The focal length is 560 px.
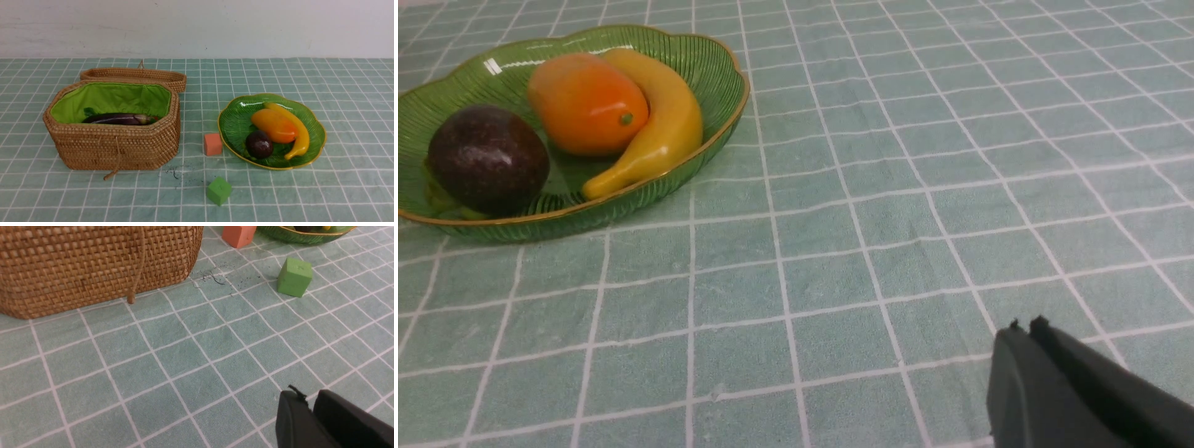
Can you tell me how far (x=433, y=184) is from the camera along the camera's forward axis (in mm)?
365

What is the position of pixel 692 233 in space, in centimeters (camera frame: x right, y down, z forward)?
(-6.7, 0.0, 32.8)

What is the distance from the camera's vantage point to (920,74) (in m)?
0.452

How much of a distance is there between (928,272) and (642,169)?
0.178 meters

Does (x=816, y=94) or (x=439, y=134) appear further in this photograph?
(x=816, y=94)

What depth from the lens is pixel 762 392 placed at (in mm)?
248

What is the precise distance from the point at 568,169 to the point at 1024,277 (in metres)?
0.294

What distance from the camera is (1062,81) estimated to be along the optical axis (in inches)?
16.88

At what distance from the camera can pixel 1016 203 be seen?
329 millimetres

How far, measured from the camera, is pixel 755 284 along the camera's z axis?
11.63 inches

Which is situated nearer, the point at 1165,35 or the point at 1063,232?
the point at 1063,232

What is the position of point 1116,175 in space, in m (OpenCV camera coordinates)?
(0.185, -0.035, 0.340)

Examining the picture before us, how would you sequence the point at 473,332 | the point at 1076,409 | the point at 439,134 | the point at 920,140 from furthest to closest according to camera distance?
the point at 920,140
the point at 439,134
the point at 473,332
the point at 1076,409

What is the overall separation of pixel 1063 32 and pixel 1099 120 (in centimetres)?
14.5

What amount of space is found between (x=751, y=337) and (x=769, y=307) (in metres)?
0.019

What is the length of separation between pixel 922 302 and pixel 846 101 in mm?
205

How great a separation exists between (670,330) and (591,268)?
69mm

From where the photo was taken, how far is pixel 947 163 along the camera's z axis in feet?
1.188

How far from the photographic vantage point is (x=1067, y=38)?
1.580ft

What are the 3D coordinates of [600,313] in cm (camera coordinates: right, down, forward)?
(-10.6, 4.0, 28.9)

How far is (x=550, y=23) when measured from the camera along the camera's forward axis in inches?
23.00

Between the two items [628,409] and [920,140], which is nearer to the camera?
[628,409]

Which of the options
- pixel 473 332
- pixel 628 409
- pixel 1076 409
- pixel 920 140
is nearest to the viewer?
pixel 1076 409
